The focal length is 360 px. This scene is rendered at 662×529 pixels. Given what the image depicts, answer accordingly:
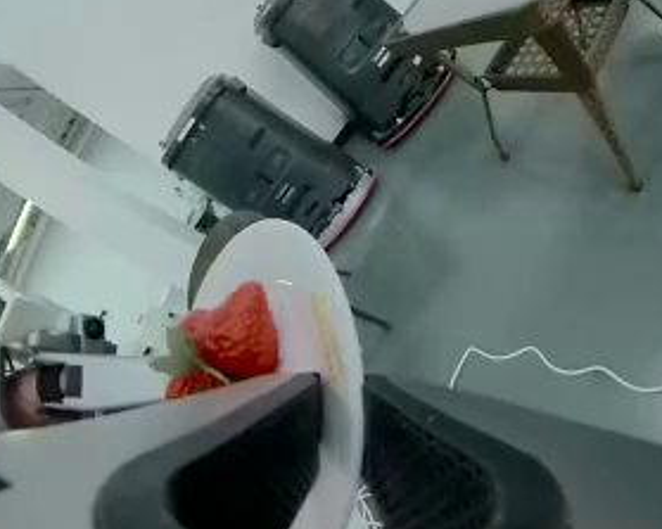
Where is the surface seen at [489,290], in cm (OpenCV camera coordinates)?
(49.5, 9.0, 107.0)

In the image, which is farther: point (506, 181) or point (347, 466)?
point (506, 181)

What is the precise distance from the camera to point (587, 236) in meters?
0.87

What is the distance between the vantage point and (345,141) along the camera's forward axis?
2.44 metres

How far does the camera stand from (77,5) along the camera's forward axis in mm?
1621

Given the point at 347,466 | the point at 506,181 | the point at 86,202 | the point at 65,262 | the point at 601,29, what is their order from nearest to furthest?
the point at 347,466, the point at 601,29, the point at 506,181, the point at 86,202, the point at 65,262

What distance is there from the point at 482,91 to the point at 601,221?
0.55 m

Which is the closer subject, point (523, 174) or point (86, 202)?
point (523, 174)

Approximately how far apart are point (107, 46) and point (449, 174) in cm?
217.2

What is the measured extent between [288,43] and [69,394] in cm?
186.3

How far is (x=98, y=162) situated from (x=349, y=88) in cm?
336.2

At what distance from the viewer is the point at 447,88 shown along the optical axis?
1785 millimetres

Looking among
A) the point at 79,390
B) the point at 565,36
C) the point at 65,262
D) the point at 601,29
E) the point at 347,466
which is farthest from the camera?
the point at 65,262

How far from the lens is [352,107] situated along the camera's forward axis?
184.2 cm

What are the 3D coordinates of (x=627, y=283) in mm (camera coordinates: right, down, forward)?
(726, 70, 733)

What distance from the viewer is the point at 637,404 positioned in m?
0.62

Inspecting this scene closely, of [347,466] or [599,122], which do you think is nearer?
[347,466]

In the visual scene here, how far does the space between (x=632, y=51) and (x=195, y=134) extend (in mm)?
1879

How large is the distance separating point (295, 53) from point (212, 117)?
551mm

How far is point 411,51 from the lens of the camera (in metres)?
0.87

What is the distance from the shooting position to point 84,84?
1876 mm

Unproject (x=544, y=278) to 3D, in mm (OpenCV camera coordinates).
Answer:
(606, 54, 934)

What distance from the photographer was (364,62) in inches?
66.11
